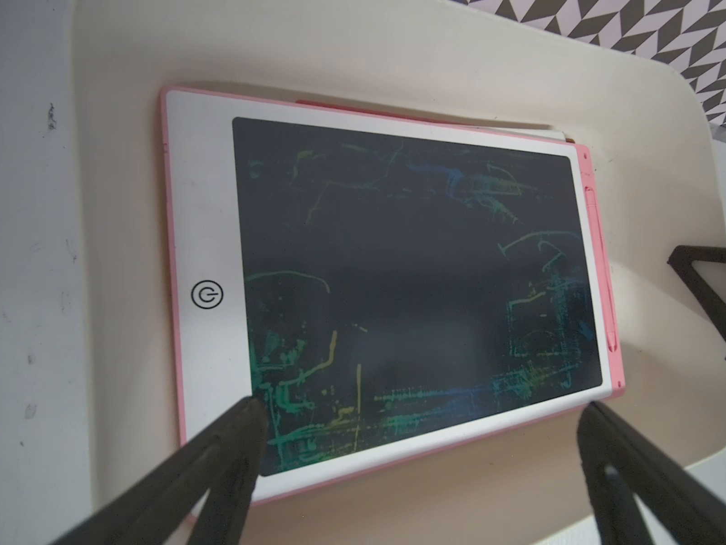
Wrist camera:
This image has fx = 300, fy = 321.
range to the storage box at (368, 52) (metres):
0.18
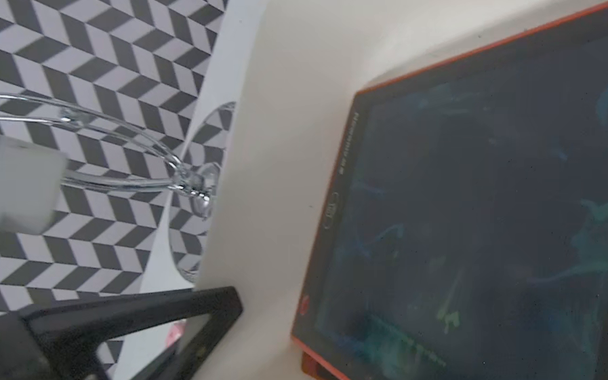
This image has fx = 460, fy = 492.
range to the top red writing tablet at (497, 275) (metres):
0.14
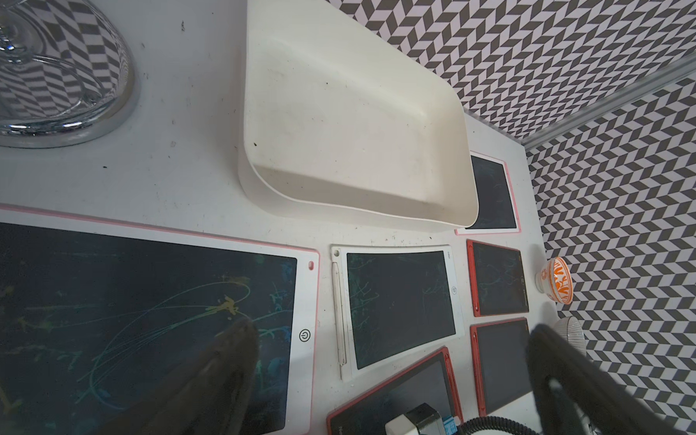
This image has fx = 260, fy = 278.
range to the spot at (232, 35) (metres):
0.37
